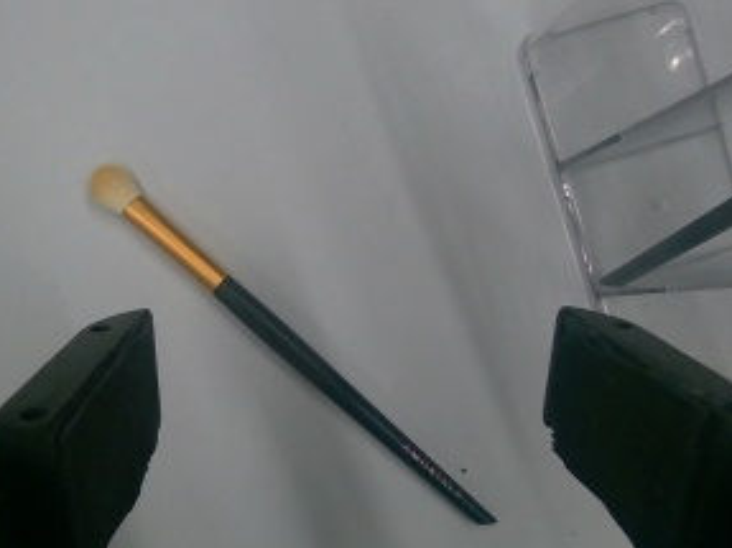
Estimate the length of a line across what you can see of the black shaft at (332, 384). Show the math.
True span ≈ 10.8 cm
Edge pixels: (220, 284), (488, 522)
Span in pixels = sqrt((488 - 220)^2 + (522 - 284)^2) = 358 px
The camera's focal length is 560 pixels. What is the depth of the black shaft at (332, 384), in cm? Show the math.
Depth = focal length * true span / span in pixels = 560 * 10.8 / 358 = 16.9 cm
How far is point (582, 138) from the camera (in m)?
0.17
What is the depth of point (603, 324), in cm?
8.7
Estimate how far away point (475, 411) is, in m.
0.17
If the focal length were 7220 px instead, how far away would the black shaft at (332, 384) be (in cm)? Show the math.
Depth = focal length * true span / span in pixels = 7220 * 10.8 / 358 = 217.8 cm
